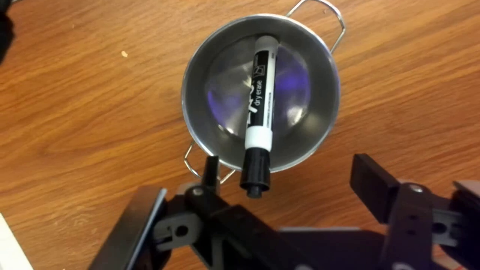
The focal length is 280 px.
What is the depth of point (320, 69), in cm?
19.1
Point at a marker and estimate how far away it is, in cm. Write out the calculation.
Location: (262, 90)
Edges: (248, 115), (272, 117)
Apparent span = √((272 − 248)² + (117 − 115)²) = 24 px
Actual span ≈ 1.7 cm
Depth = focal length × actual span / apparent span = 280 × 1.7 / 24 = 19.8 cm
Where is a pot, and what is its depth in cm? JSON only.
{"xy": [323, 94], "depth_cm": 19.8}
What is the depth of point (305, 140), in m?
0.20
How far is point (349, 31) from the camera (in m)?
0.22
